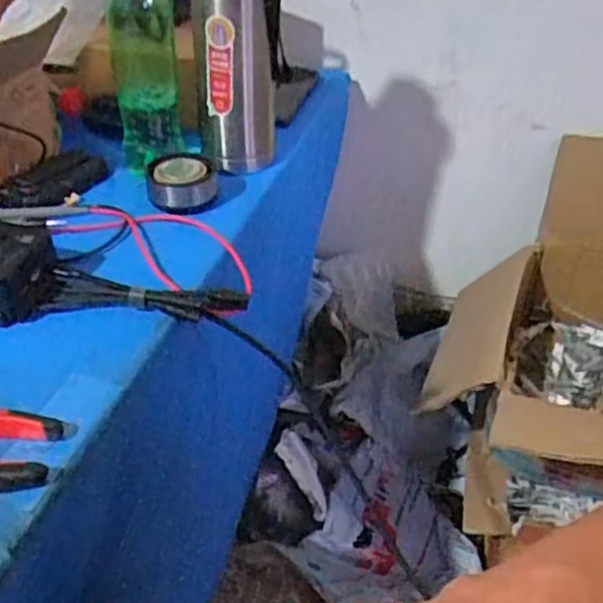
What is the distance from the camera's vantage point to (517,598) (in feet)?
1.081

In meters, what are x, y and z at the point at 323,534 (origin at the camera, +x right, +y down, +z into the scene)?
(0.035, 0.362, 1.098)

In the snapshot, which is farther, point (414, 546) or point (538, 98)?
point (414, 546)

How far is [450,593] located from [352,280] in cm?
77.0

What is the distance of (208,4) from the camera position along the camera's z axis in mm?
665

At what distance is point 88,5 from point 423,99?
439 mm

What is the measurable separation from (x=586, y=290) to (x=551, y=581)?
2.445 feet

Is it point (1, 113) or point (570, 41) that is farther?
point (570, 41)

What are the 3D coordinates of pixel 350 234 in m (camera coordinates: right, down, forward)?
(0.076, -0.103, 1.143)

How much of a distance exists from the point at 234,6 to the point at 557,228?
543 mm

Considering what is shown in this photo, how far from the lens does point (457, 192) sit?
112.0 cm

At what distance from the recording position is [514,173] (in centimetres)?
107.6

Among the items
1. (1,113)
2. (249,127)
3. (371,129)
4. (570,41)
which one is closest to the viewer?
(1,113)

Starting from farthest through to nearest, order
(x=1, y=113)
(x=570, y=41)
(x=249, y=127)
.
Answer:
(x=570, y=41) > (x=249, y=127) > (x=1, y=113)

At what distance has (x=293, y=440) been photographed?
1085 millimetres

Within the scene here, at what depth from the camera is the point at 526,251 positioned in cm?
100.0

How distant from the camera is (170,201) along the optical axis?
2.223ft

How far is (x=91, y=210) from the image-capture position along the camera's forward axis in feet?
2.210

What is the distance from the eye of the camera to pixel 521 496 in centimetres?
91.7

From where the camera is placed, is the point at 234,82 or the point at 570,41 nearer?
the point at 234,82

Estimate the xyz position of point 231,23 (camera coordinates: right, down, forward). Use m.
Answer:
(-0.064, -0.248, 0.666)

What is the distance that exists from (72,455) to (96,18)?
0.537 m

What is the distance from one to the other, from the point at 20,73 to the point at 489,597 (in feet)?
1.948
